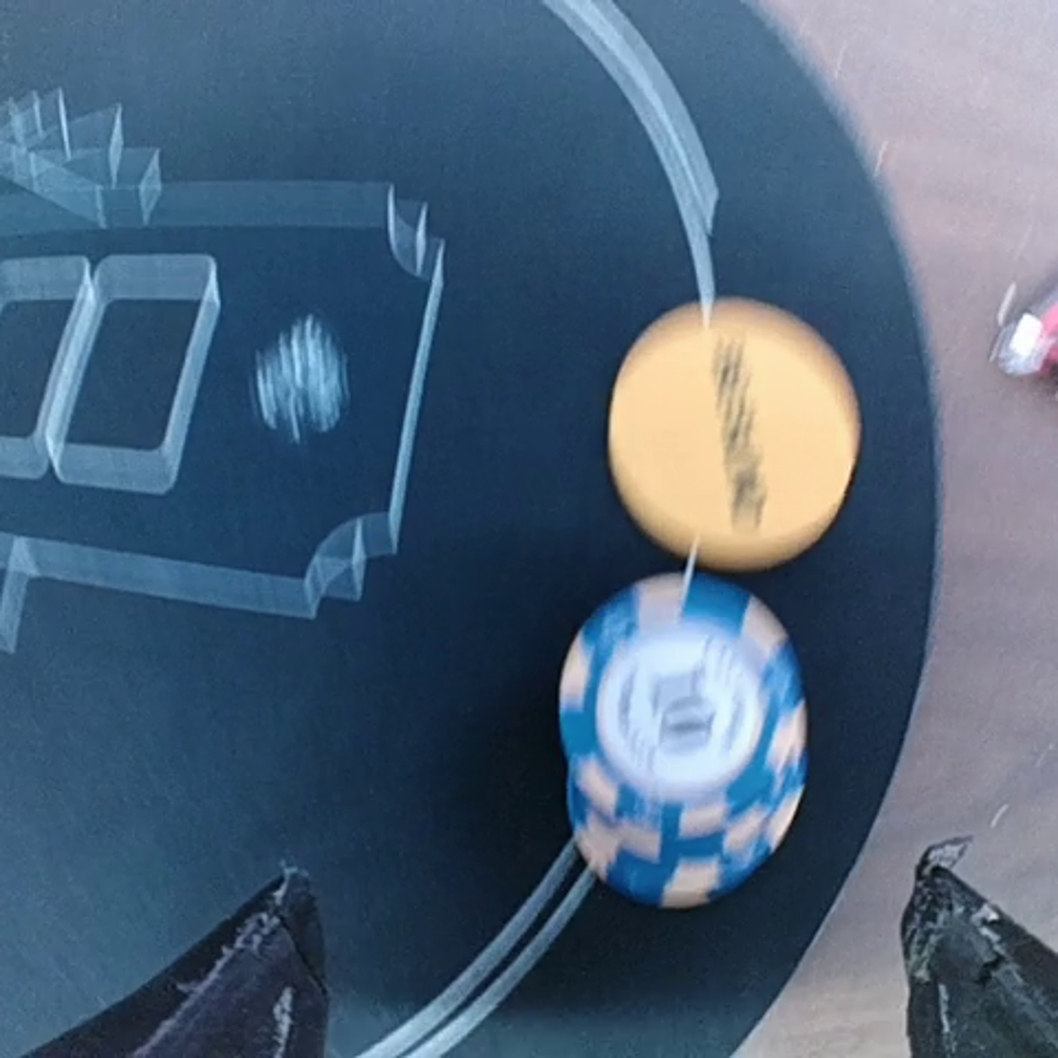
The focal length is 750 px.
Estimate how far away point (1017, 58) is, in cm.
19.0
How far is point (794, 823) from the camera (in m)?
0.13
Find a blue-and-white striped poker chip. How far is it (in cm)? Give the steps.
Pixel: (682, 682)
Edges: (682, 578), (682, 829)
Size in pixels = 829 - 578 = 251 px
True size ~ 4.4 cm
Depth = focal length * true size / size in pixels = 750 * 4.4 / 251 = 13.1 cm
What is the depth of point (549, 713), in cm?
13.2
